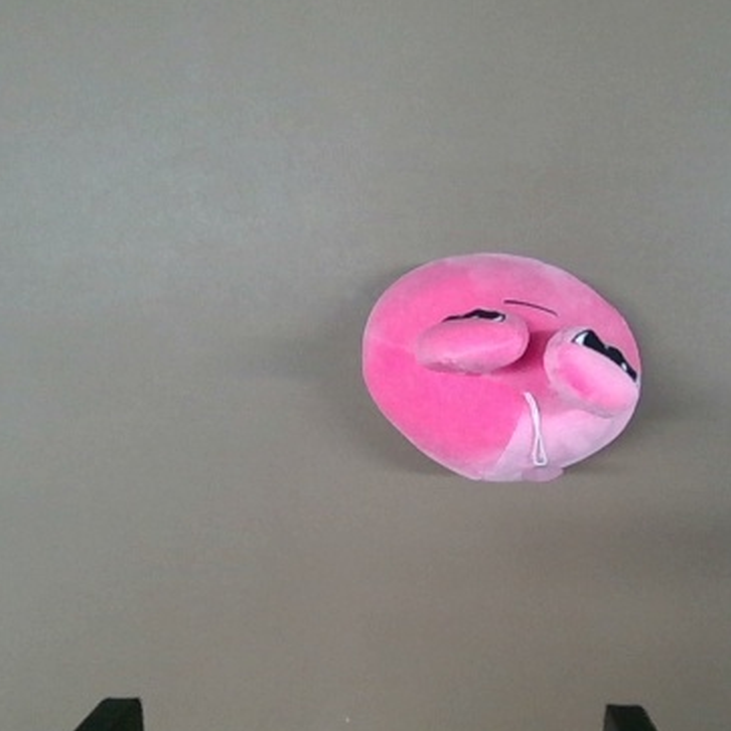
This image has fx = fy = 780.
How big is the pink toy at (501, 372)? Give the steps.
Actual size ≈ 14.5 cm
Edges: (501, 254), (501, 480)
Size in pixels = 480 − 254 = 226 px
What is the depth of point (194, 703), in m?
0.653
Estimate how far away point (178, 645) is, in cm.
64.4
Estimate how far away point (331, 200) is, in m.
0.568
